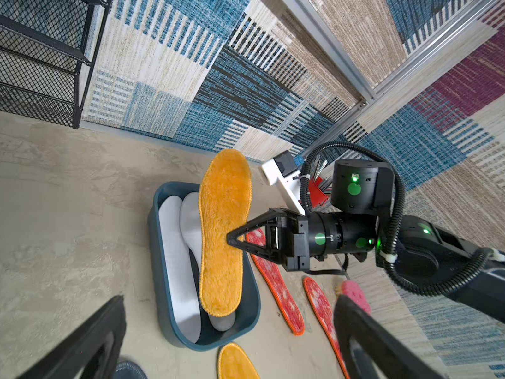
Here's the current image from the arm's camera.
The left/right displacement of the teal storage box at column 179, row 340 relative to the tool tip is 2.5 inches left.
Relative to the camera, the teal storage box sits at a depth of 10.0 inches.
From the fingertips, the distance to the white insole at column 183, row 292 comes to 10.7 inches.
From the hand camera's perspective, the teal storage box is offset from the gripper centerline by 7.3 inches down.
